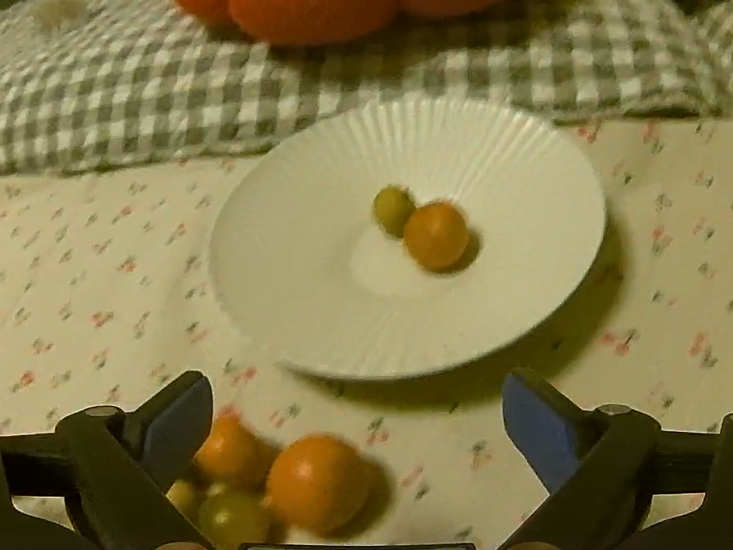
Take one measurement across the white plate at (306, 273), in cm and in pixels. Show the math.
True size ≈ 20.9 cm
Opposite edges: (210, 265), (604, 211)
Size in the image = √((604 − 210)² + (265 − 211)²) = 398 px
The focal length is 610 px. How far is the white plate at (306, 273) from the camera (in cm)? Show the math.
Distance = focal length × true size / size in the image = 610 × 20.9 / 398 = 32.0 cm
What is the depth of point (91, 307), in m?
0.374
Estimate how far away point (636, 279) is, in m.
0.301
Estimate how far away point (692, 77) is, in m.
0.369
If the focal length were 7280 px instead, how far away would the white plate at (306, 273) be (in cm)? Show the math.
Distance = focal length × true size / size in the image = 7280 × 20.9 / 398 = 382.3 cm
